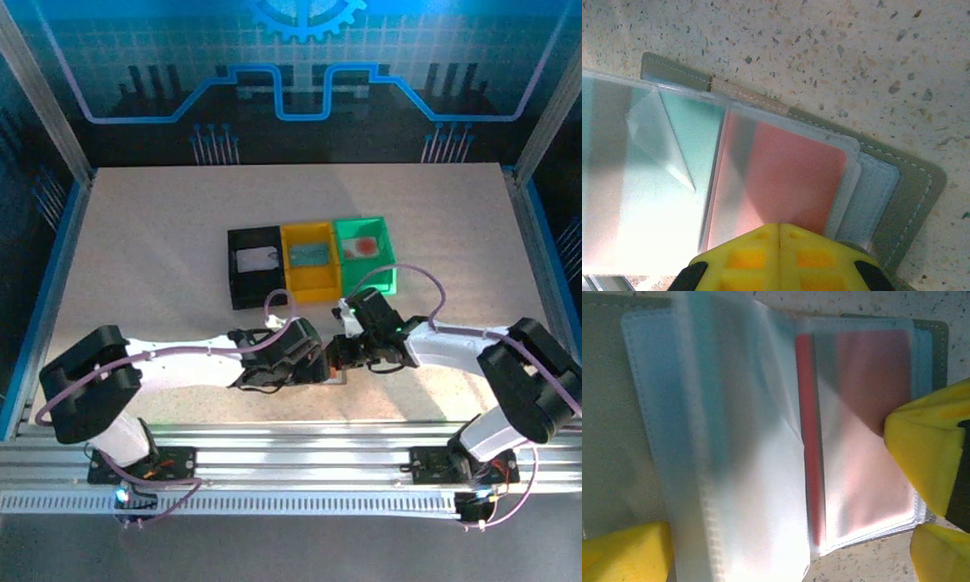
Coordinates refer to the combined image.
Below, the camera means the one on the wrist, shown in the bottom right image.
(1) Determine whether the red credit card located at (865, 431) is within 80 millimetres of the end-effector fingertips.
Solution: yes
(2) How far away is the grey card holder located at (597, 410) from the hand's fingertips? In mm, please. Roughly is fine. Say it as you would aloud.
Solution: seventy-six millimetres
